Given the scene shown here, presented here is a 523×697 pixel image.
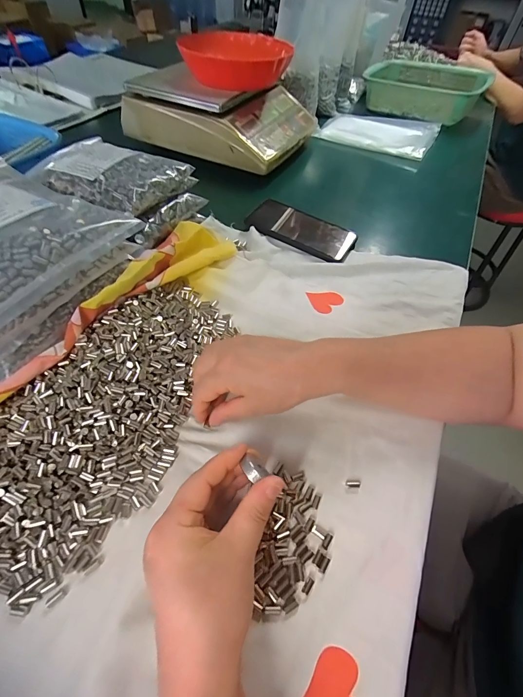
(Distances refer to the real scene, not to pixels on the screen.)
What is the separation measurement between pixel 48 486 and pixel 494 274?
1.82m

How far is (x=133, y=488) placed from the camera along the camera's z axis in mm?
266

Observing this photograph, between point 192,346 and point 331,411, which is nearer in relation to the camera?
point 331,411

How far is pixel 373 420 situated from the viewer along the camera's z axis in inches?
12.38

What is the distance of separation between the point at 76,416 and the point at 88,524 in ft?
0.29

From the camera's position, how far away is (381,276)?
1.466ft

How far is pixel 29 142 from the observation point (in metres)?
0.54

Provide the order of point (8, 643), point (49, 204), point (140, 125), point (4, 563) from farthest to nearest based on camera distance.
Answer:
1. point (140, 125)
2. point (49, 204)
3. point (4, 563)
4. point (8, 643)

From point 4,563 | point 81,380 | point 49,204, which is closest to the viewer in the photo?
point 4,563

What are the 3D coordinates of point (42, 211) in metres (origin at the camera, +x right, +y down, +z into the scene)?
(-0.217, -0.136, 0.322)

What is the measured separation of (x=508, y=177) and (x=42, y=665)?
4.728 feet

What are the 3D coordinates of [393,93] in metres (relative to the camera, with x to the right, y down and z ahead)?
(0.337, -0.654, 0.831)

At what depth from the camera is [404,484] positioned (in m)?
0.28

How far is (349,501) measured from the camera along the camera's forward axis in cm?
26.8

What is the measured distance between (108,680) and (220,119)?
2.281ft

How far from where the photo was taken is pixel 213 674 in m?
0.16

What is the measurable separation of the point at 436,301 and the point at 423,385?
193 millimetres

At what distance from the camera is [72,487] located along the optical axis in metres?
0.26

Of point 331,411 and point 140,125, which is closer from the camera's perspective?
point 331,411

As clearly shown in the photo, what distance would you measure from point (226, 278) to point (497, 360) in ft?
1.00

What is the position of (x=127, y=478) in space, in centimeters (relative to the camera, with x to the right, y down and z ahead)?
(-11.1, 10.8, 26.9)

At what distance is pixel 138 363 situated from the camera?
0.32m

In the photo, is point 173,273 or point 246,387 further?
point 173,273
